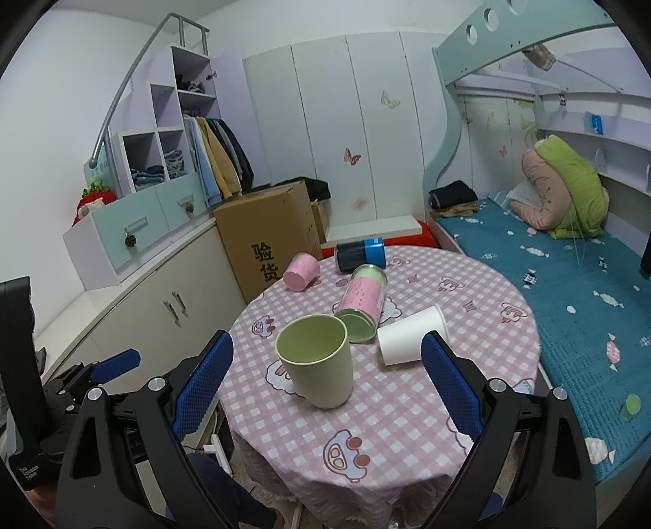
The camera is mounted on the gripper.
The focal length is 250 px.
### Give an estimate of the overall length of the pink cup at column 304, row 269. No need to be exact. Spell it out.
Eighty-nine millimetres.

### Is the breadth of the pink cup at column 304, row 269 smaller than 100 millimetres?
Yes.

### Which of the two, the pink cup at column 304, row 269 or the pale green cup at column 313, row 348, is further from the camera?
The pink cup.

